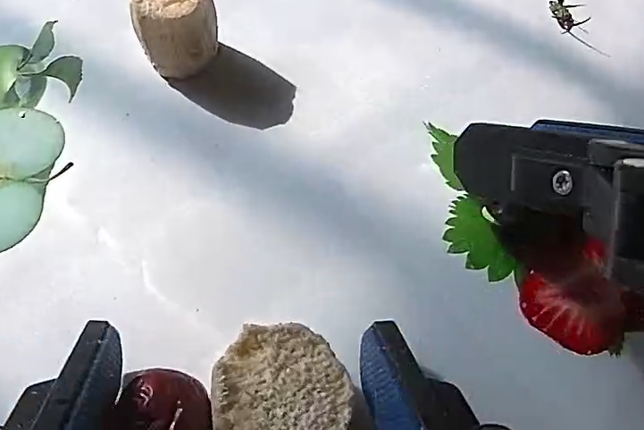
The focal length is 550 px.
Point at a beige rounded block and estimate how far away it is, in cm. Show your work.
Location: (171, 7)
Endpoints: (135, 32), (215, 12)
Size in pixels = sqrt((215 - 135)^2 + (32 - 12)^2) = 82 px
Real size ≈ 2.5 cm
Depth = focal length * real size / size in pixels = 550 * 2.5 / 82 = 16.8 cm
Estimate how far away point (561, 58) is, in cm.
18.4
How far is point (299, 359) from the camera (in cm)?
10.6
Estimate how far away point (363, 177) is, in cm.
15.6
